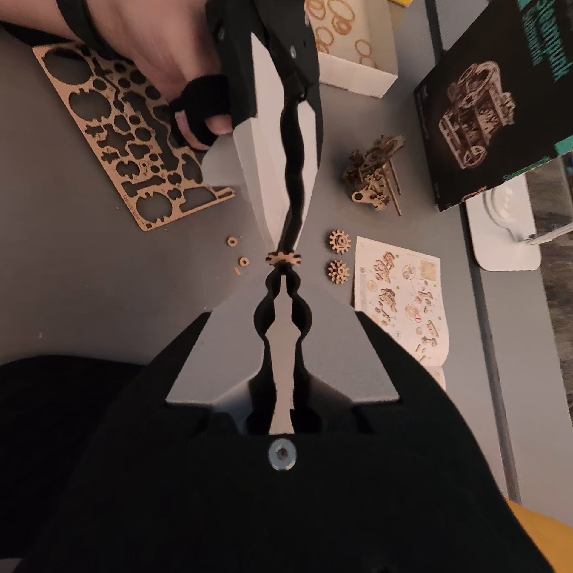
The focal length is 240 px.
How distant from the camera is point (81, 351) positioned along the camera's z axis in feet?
0.651

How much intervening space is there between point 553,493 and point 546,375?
0.166 m

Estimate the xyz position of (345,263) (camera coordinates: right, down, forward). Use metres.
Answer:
(0.070, -0.027, 0.287)

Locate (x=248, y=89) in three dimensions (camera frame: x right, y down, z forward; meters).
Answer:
(-0.017, -0.089, 0.109)

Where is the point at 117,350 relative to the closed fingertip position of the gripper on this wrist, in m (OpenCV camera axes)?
(-0.144, 0.068, 0.053)

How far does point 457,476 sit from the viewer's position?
0.050m

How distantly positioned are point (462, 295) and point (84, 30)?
485 millimetres

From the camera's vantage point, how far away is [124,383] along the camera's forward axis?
0.190m

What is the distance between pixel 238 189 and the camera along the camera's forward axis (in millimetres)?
262

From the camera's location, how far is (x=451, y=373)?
0.324 meters

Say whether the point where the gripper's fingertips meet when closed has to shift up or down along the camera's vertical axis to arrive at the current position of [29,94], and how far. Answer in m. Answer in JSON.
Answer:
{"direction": "up", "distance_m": 0.156}

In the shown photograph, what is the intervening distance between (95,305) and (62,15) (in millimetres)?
213

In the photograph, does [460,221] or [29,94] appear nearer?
[29,94]

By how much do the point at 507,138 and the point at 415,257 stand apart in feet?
0.516

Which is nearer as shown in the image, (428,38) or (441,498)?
(441,498)

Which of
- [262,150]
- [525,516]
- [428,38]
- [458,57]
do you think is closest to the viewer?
[262,150]

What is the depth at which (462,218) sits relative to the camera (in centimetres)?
37.7

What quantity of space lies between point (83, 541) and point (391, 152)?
0.319 m

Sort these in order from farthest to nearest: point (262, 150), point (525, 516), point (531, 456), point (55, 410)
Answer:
point (531, 456), point (525, 516), point (55, 410), point (262, 150)

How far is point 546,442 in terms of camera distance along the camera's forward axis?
36.5 centimetres

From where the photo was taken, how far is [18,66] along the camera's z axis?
21.1cm

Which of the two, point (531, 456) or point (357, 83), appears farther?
point (531, 456)

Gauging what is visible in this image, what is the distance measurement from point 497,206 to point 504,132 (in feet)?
0.521

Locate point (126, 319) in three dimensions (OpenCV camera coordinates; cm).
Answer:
(-14.1, 2.9, 21.2)

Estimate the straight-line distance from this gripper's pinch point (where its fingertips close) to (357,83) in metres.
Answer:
0.327

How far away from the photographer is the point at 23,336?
7.39 inches

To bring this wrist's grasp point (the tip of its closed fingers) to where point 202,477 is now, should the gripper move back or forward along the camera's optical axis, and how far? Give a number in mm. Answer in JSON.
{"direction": "back", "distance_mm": 106}
